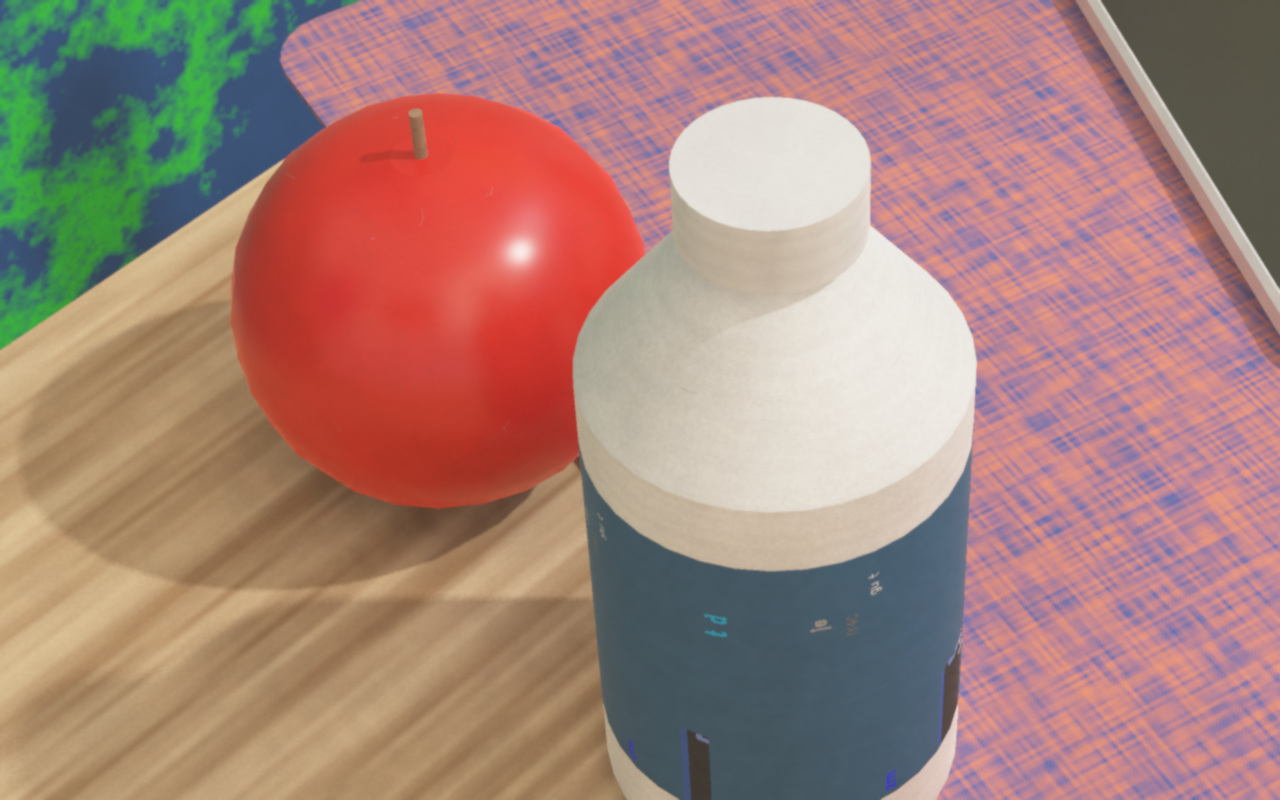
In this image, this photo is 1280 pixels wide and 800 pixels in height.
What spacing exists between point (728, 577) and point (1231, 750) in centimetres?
12.2

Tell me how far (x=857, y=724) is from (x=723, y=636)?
34mm

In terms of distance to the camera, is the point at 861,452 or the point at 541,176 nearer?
the point at 861,452

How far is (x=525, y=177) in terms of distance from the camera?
1.705 feet

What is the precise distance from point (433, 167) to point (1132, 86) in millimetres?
191

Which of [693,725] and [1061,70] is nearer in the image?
[693,725]

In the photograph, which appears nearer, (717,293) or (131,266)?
(717,293)

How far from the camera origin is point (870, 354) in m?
0.426

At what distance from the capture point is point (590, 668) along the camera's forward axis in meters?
0.532

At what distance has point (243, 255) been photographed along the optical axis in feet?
1.744

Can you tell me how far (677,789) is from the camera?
1.600 feet

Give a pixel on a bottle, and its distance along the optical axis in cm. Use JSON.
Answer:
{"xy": [776, 480], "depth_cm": 42.6}

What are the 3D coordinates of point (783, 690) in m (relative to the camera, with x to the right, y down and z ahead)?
(0.023, 0.047, 0.458)

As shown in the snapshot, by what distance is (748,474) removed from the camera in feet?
1.397

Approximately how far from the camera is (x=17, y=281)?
917 mm

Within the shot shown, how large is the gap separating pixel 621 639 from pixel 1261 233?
0.195 meters

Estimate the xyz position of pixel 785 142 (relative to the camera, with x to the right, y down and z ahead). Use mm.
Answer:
(22, -39, 421)

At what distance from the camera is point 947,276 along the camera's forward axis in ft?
1.965
